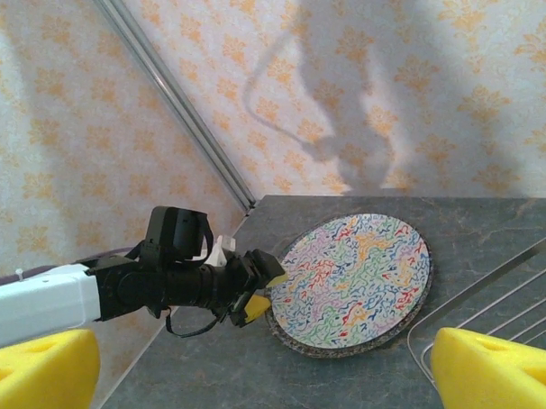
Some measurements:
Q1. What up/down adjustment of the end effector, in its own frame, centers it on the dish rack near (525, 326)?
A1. 21.1 cm down.

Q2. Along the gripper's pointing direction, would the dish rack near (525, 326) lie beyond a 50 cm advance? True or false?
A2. False.

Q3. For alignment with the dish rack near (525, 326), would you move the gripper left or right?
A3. right

